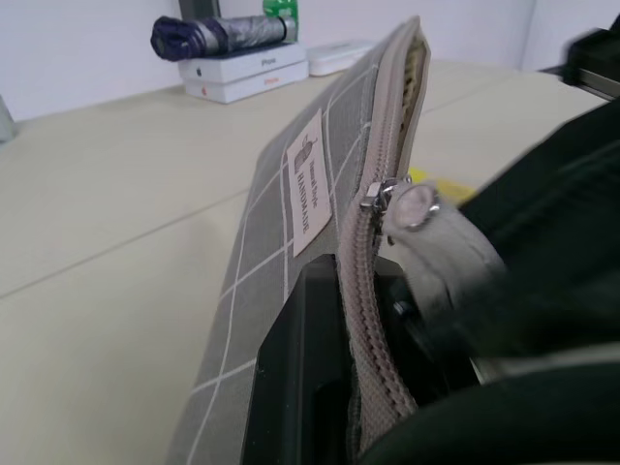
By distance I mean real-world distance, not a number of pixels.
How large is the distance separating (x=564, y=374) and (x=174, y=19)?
53.2 cm

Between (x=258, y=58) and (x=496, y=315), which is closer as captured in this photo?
(x=496, y=315)

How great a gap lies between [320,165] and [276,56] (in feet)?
1.525

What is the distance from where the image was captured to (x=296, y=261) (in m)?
0.128

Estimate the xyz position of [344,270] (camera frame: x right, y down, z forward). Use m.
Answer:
(0.006, 0.007, 0.073)

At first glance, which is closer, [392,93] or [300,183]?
[392,93]

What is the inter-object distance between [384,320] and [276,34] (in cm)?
59.3

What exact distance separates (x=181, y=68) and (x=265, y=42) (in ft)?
0.424

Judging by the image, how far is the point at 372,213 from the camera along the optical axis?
0.261 feet

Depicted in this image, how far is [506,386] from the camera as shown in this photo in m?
0.057

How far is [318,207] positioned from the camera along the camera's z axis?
0.131 metres

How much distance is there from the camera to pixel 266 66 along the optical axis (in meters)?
0.535

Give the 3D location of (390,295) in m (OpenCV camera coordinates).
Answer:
(0.015, 0.011, 0.070)

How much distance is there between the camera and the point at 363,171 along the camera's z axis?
9.6cm

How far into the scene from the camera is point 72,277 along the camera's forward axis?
0.780ft

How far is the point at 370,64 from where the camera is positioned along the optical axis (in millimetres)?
129

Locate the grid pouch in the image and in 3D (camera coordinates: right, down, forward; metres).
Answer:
[291, 252], at (-0.007, 0.006, 0.134)

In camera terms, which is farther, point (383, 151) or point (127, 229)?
point (127, 229)
